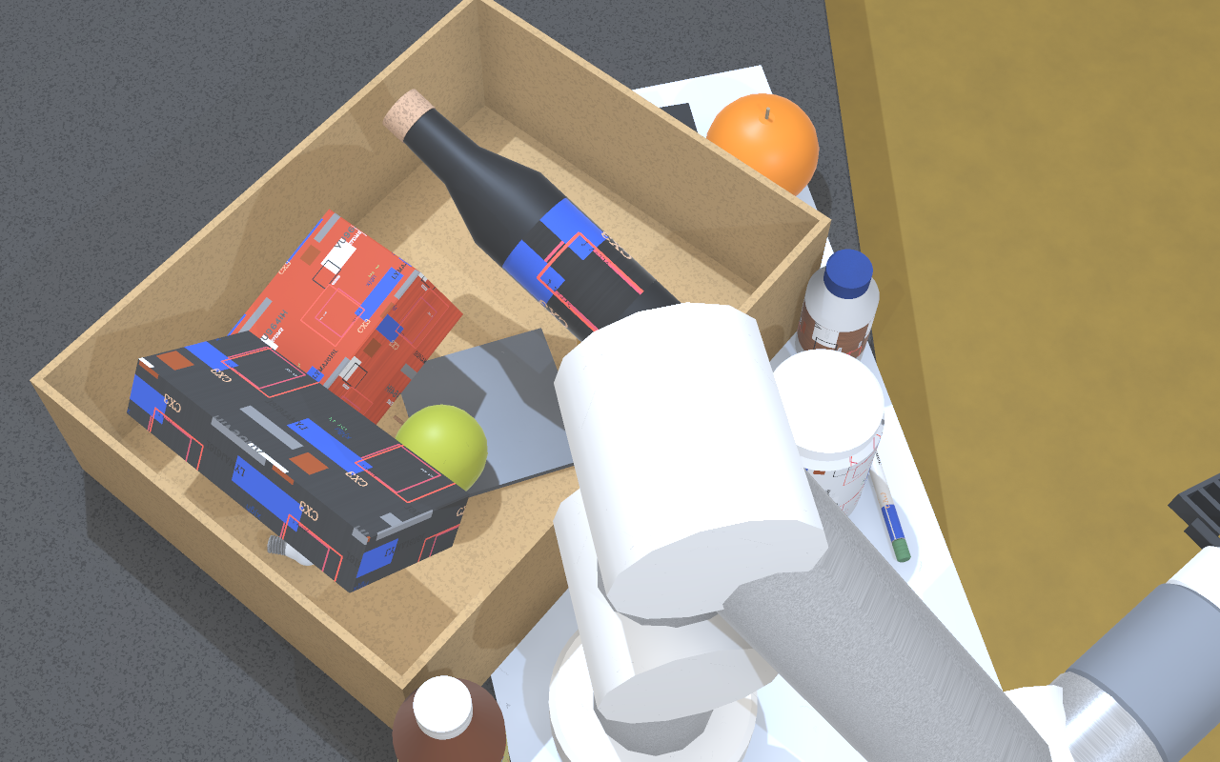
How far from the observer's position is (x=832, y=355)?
100.0 centimetres

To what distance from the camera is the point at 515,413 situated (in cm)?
110.0

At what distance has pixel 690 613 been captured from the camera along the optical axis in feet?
2.36

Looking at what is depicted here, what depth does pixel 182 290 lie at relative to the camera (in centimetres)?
104.7

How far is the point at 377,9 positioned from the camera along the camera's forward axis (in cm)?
128.3

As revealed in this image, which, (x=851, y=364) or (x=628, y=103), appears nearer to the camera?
(x=851, y=364)

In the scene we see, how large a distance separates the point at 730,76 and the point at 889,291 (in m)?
0.85

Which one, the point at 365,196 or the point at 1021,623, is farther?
the point at 1021,623

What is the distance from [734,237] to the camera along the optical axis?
1128 mm

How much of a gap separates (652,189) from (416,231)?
6.76 inches

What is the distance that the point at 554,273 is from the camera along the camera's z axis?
99.6 cm

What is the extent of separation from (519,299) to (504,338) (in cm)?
3.6

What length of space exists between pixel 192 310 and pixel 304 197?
0.11 m

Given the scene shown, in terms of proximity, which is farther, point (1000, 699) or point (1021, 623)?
point (1021, 623)

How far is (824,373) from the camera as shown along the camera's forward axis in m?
0.99

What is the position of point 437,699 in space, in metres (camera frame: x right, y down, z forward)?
(-0.089, 0.164, 0.851)

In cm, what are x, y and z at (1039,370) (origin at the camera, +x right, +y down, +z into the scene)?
(52.2, -1.2, 200.6)
